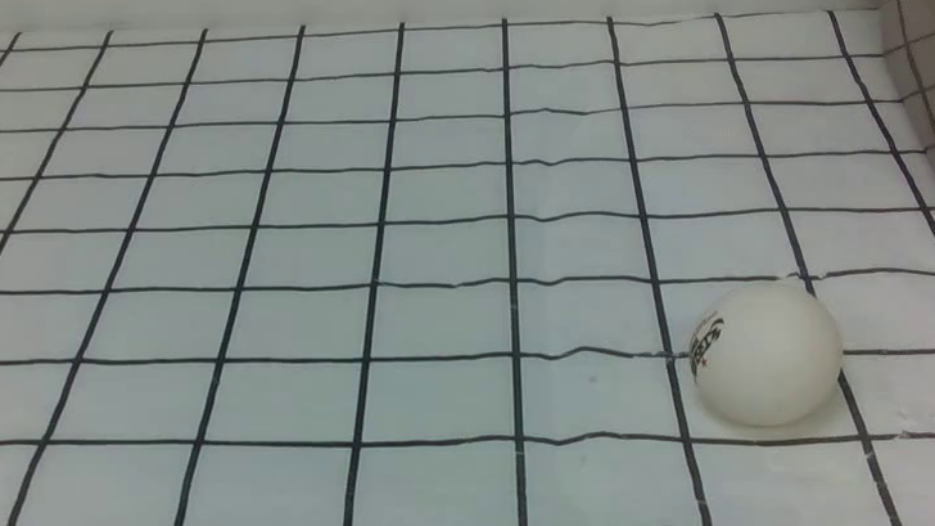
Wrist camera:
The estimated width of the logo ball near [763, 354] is 40 mm.
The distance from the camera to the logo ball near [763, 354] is 313 mm.
